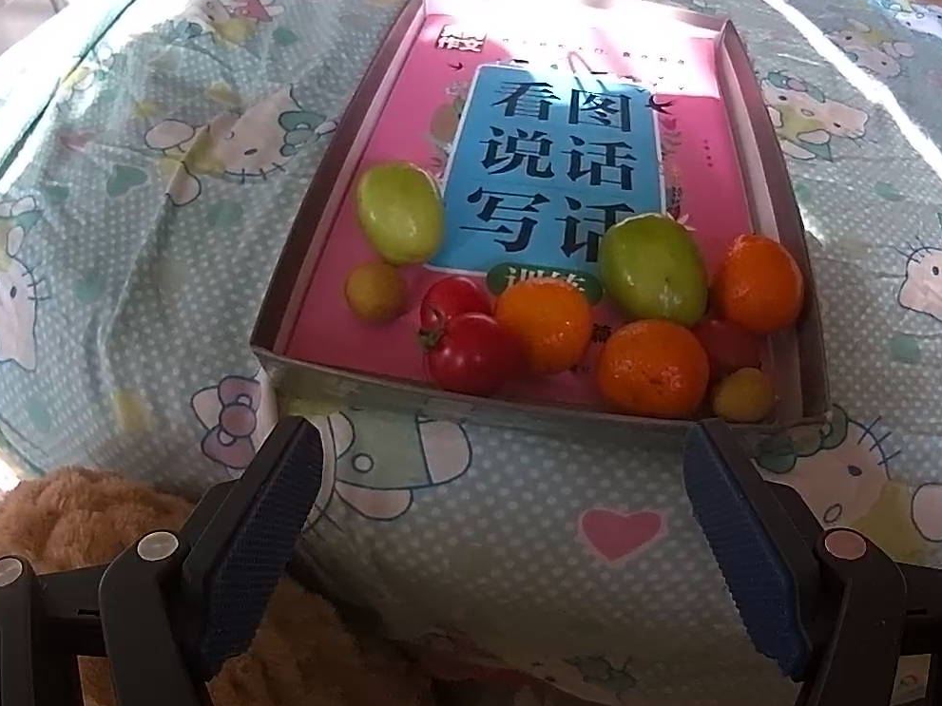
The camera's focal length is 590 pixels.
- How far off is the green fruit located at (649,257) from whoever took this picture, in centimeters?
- Depth: 22.7cm.
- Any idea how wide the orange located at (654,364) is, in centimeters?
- I'd say 4.2cm.
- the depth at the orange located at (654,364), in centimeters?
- Depth: 20.0cm.
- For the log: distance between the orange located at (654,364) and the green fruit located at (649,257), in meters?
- That's roughly 0.047m.
